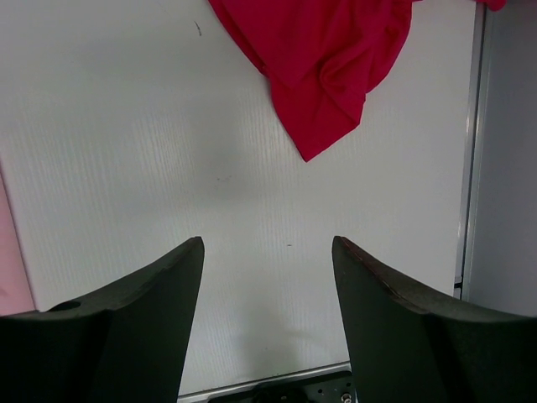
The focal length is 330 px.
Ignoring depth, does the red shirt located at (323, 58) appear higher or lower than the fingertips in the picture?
higher

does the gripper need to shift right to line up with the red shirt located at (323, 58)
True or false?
true

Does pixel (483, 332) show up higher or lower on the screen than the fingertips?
lower

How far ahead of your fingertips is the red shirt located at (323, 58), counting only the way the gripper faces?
22cm

